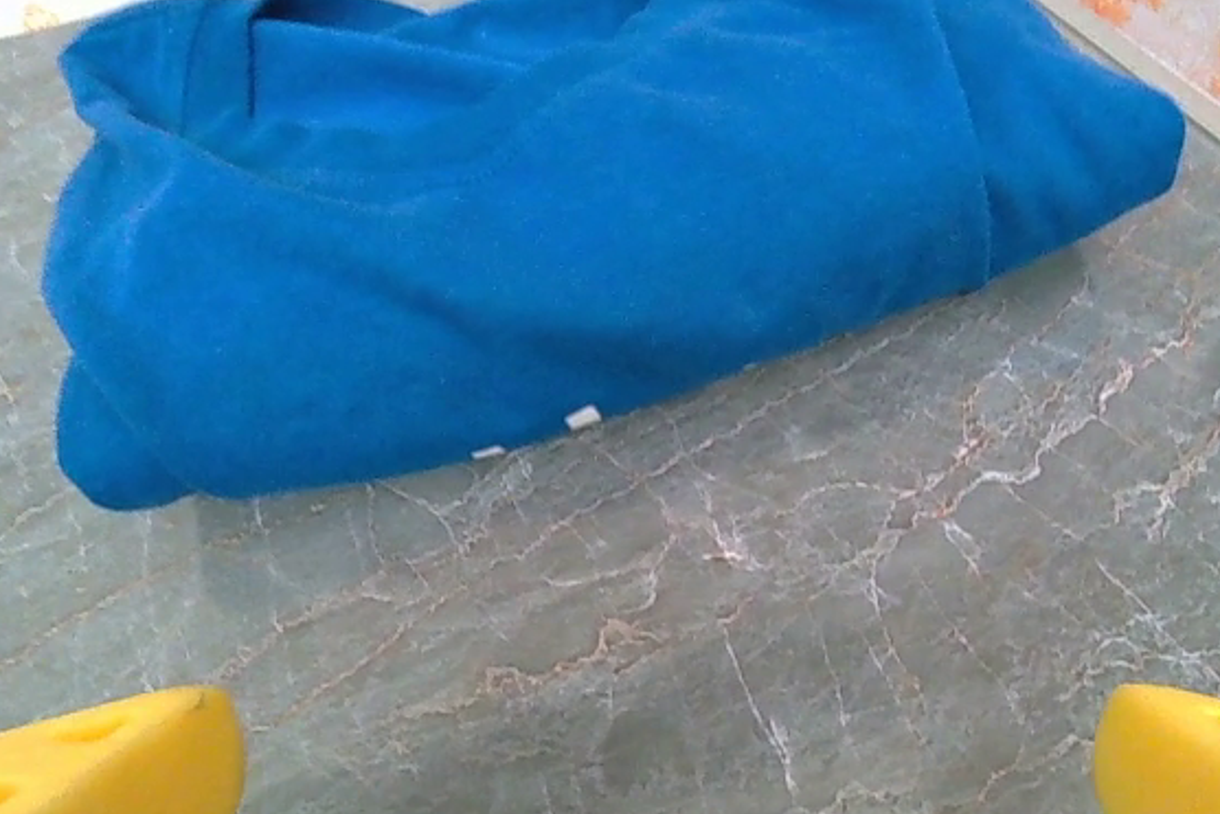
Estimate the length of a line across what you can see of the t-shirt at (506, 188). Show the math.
Physical size ≈ 23.4 cm
Opposite edges: (42, 285), (1101, 66)
Size in the image = √((1101 − 42)² + (285 − 66)²) = 1081 px
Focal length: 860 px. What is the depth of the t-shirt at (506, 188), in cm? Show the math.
Depth = focal length × physical size ÷ size in the image = 860 × 23.4 ÷ 1081 = 18.6 cm
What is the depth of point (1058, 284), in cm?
21.0
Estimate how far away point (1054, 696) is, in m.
0.150
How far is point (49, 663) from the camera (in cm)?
17.3
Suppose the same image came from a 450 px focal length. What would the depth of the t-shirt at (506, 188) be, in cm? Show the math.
Depth = focal length × physical size ÷ size in the image = 450 × 23.4 ÷ 1081 = 9.7 cm
